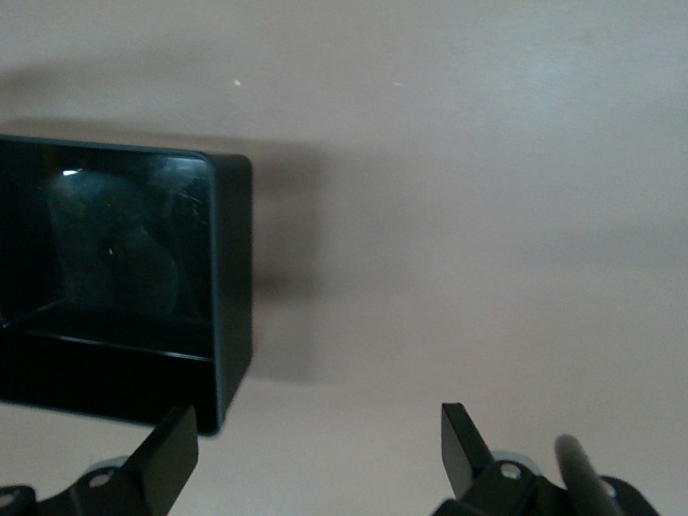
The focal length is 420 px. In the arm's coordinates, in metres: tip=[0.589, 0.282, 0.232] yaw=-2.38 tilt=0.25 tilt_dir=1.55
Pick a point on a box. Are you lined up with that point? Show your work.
Box: pixel (108, 258)
Spot straight below the gripper: (376, 250)
Error right in the image ≈ -0.282 m
Error up in the image ≈ -0.016 m
Image right, in the arm's axes = (cos(yaw), sin(yaw)) = (cos(-2.38), sin(-2.38)) = (-0.724, -0.690)
Image up, in the arm's axes = (-sin(yaw), cos(yaw)) = (0.690, -0.724)
Move = error right * image right + error up * image up = -0.282 * (-0.724, -0.690) + (-0.016) * (0.690, -0.724) = (0.193, 0.206) m
Target = tip + move = (0.589, 0.282) + (0.193, 0.206) = (0.782, 0.488) m
Distance to move = sqrt(0.193^2 + 0.206^2) = 0.282 m
Lined up (within 0.02 m)? 0.282 >= 0.02, so no
